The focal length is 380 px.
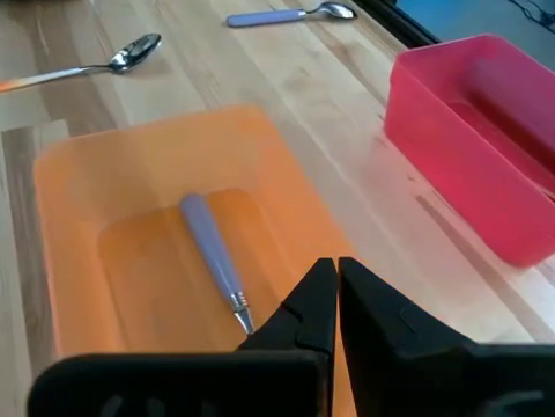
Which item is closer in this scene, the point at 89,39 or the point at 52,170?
the point at 52,170

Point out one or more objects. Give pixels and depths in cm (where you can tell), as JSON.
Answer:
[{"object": "purple-handled spoon", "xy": [214, 261], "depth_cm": 23.6}, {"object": "pink bin", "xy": [526, 162]}, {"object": "orange bin", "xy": [98, 174], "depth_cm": 22.3}]

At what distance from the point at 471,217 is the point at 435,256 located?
0.046 m

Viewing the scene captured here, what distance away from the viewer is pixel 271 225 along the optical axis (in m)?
0.263

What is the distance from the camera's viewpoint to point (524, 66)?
311 mm

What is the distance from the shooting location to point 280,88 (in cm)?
36.1

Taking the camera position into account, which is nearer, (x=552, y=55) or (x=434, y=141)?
(x=434, y=141)

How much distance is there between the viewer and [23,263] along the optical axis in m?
0.234

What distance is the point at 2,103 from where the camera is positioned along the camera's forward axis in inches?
12.47

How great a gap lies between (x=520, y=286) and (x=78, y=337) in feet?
0.879

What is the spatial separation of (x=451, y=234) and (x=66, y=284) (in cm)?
24.5

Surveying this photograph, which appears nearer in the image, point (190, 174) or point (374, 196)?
point (190, 174)

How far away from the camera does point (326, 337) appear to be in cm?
6.1

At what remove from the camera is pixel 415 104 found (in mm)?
278

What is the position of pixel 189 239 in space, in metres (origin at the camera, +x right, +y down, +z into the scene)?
(-0.058, 0.020, 0.252)

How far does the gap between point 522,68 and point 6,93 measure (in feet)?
1.443

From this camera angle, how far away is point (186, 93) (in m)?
0.345

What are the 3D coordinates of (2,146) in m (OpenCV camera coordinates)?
(-0.202, -0.046, 0.288)
